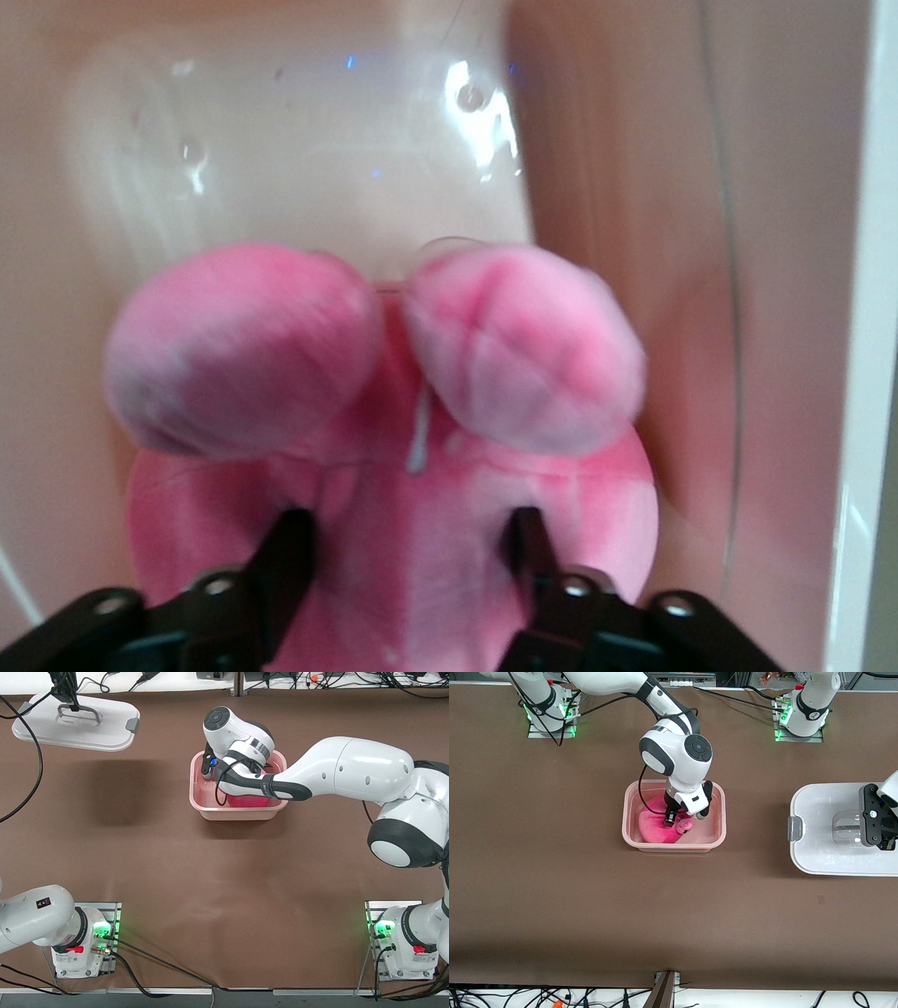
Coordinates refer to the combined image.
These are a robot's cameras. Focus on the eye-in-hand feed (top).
Question: Please tell me the depth of the toy located at (422,477) as seen from the camera. In centimetres, please. Number only.
Answer: 15.1

Question: Across and up/down, how far is the toy located at (422,477) from where the TCP is pointing, in centimetres?
Answer: right 0.2 / up 2.2

